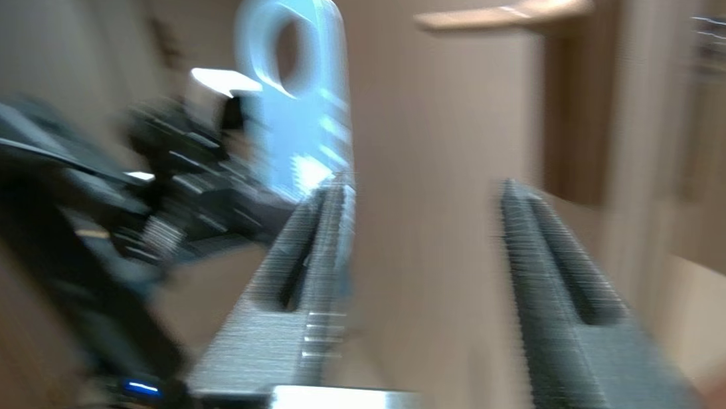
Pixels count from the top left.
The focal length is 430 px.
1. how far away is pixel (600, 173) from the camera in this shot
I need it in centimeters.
I'd say 32.1 cm.
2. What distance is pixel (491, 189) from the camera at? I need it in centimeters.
It's about 48.0 cm away.
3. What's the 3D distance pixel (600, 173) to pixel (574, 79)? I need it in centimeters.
Looks like 7.6 cm.
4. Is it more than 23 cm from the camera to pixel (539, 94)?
Yep
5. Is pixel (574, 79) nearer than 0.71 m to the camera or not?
Yep
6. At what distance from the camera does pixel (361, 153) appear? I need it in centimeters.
It's about 83.7 cm away.
